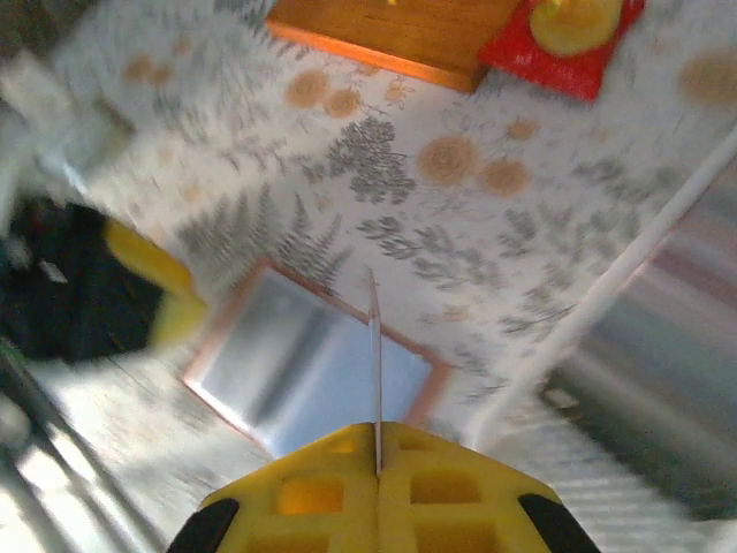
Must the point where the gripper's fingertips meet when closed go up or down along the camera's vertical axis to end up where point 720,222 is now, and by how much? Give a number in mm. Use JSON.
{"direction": "up", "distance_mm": 59}

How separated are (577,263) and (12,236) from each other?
29.3 centimetres

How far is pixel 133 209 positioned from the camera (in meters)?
0.392

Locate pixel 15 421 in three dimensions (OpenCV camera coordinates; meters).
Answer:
(-0.275, 0.112, 0.343)

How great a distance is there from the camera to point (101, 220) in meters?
0.263

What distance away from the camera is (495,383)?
0.830 ft

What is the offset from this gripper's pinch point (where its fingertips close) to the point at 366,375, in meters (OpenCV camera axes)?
(-0.004, 0.024, 0.176)

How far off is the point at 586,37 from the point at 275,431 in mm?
319

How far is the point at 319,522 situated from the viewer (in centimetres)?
5.8

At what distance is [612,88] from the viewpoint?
0.295 metres

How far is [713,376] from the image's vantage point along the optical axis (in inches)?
6.93

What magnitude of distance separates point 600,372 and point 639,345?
2.0 centimetres

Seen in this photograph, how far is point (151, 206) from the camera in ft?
1.264

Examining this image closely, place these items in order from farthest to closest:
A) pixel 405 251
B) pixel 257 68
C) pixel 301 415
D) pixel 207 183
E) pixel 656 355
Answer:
pixel 257 68 → pixel 207 183 → pixel 405 251 → pixel 301 415 → pixel 656 355

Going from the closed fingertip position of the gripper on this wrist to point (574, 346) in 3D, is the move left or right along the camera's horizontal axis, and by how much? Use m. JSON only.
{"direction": "right", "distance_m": 0.088}

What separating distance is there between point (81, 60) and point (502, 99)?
475mm

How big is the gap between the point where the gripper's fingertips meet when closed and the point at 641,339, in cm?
14.8

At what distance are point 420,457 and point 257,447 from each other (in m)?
0.233

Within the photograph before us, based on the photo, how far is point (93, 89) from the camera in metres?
0.474

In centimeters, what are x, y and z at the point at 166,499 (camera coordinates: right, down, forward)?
(-13.2, 14.4, 28.7)

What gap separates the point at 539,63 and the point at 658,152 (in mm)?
95

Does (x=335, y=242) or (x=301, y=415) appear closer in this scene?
(x=301, y=415)

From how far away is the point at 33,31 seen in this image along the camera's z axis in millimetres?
557

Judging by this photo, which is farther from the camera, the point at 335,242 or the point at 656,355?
the point at 335,242

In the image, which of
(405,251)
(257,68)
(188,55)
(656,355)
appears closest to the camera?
(656,355)

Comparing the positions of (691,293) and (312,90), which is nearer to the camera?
(691,293)

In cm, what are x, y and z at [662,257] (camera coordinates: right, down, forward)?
(12.9, -0.8, 19.7)
